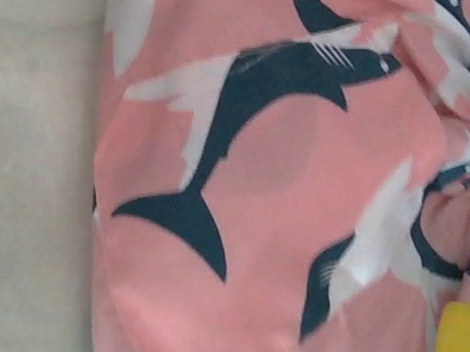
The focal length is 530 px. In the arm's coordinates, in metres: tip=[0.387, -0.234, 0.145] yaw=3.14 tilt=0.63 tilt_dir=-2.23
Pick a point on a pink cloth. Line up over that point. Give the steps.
Pink cloth: pixel (310, 159)
Going straight down, the gripper lands at: (70, 235)
Gap right in the image ≈ 0.069 m
Gap up in the image ≈ 0.029 m
Image right, in the arm's axes = (cos(yaw), sin(yaw)) = (cos(3.14), sin(3.14)) = (-1.000, 0.002)
Image up, in the arm's axes = (-sin(yaw), cos(yaw)) = (-0.002, -1.000)
Move = gap right · image right + gap up · image up = 0.069 · (-1.000, 0.002) + 0.029 · (-0.002, -1.000) = (-0.069, -0.029) m
Target = tip + move = (0.387, -0.234) + (-0.069, -0.029) = (0.318, -0.263) m
Length of the move = √((-0.069)² + (-0.029)²) = 0.075 m
Already lined up (within 0.02 m)? 0.075 ≥ 0.02, so no
